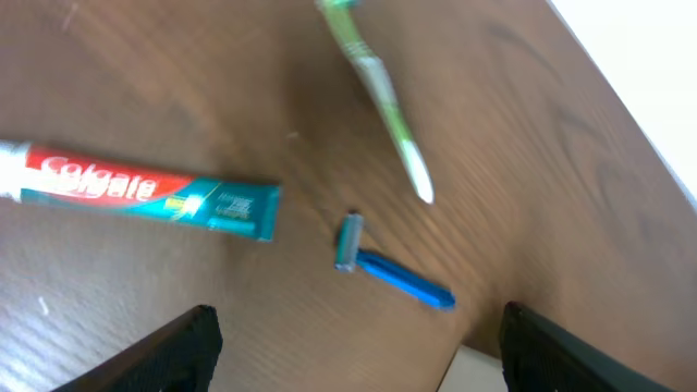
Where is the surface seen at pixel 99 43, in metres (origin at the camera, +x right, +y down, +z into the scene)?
(-0.142, -0.087, 0.197)

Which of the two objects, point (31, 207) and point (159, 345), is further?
point (31, 207)

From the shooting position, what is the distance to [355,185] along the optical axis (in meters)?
0.262

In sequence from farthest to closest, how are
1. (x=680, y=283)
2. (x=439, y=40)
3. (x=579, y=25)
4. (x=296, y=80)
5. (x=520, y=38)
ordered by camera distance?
(x=680, y=283) > (x=579, y=25) > (x=520, y=38) > (x=439, y=40) > (x=296, y=80)

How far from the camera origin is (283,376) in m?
0.228

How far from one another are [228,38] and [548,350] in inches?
9.41

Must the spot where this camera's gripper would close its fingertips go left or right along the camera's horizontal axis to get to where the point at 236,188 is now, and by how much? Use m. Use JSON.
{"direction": "left", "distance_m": 0.069}

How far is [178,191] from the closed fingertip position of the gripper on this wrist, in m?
0.141

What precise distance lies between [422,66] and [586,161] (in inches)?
9.19

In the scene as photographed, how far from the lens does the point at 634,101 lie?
0.416 metres

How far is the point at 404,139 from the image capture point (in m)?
0.272

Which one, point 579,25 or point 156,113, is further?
point 579,25

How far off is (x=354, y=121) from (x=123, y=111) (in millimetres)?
148

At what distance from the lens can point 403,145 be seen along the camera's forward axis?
10.71 inches

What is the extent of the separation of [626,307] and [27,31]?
0.576 m

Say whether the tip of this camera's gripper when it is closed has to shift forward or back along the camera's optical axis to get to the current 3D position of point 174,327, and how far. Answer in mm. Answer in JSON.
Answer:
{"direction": "back", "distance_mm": 18}

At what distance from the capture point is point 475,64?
32.5 centimetres

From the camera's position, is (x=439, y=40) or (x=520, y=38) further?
(x=520, y=38)

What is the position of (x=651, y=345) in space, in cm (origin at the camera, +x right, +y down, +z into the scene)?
(36.1, 17.8, 42.1)

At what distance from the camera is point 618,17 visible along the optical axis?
356 millimetres

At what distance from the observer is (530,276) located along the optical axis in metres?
0.337

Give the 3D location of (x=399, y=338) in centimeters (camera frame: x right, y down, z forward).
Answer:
(3.6, 10.7, 26.8)

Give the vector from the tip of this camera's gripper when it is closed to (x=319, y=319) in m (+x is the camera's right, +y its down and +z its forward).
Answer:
(-0.021, 0.050, 0.147)

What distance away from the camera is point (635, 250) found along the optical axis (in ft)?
1.381

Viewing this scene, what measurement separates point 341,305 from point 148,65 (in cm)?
19.5

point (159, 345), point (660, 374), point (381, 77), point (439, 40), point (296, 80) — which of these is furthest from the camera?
point (660, 374)

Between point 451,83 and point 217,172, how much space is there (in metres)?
0.212
